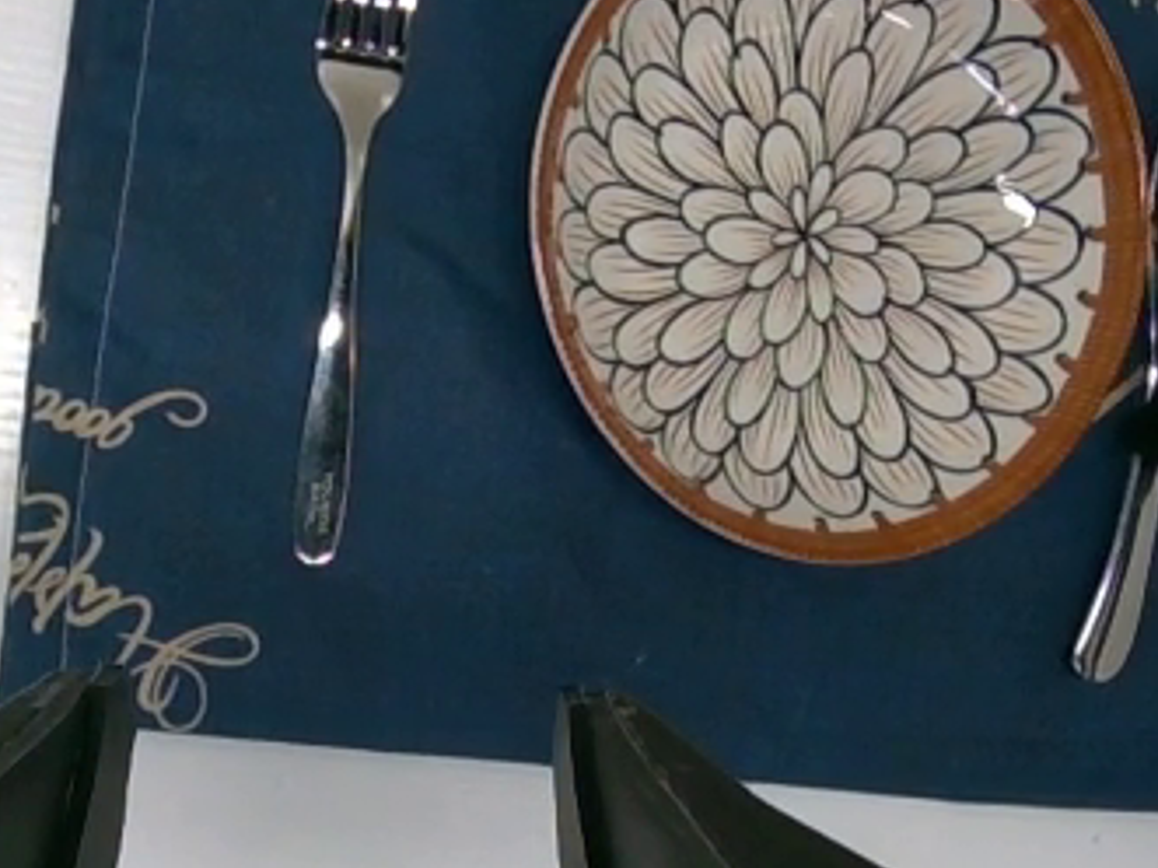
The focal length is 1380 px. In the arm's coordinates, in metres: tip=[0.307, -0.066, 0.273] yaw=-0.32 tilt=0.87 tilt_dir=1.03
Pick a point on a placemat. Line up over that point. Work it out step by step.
Placemat: pixel (509, 572)
Where the gripper would land: (148, 582)
Gap right in the picture ≈ 0.110 m
Gap up in the picture ≈ 0.003 m
Picture right, in the arm's axes = (cos(yaw), sin(yaw)) = (cos(-0.32), sin(-0.32)) = (0.949, -0.315)
Picture up, in the arm's axes = (-sin(yaw), cos(yaw)) = (0.315, 0.949)
Move = gap right × picture right + gap up × picture up = 0.110 × (0.949, -0.315) + 0.003 × (0.315, 0.949) = (0.105, -0.032) m
Target = tip + move = (0.307, -0.066) + (0.105, -0.032) = (0.412, -0.098) m
Distance to move = √(0.105² + (-0.032)²) = 0.110 m
Lined up before the move (within 0.02 m)? 0.110 ≥ 0.02, so no
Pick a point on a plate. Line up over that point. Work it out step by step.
Plate: pixel (844, 232)
Where the gripper would land: (148, 582)
Gap right in the picture ≈ 0.218 m
Gap up in the picture ≈ 0.111 m
Picture right, in the arm's axes = (cos(yaw), sin(yaw)) = (cos(-0.32), sin(-0.32)) = (0.949, -0.315)
Picture up, in the arm's axes = (-sin(yaw), cos(yaw)) = (0.315, 0.949)
Move = gap right × picture right + gap up × picture up = 0.218 × (0.949, -0.315) + 0.111 × (0.315, 0.949) = (0.242, 0.037) m
Target = tip + move = (0.307, -0.066) + (0.242, 0.037) = (0.549, -0.029) m
Distance to move = √(0.242² + 0.037²) = 0.245 m
Lined up before the move (within 0.02 m)? 0.245 ≥ 0.02, so no
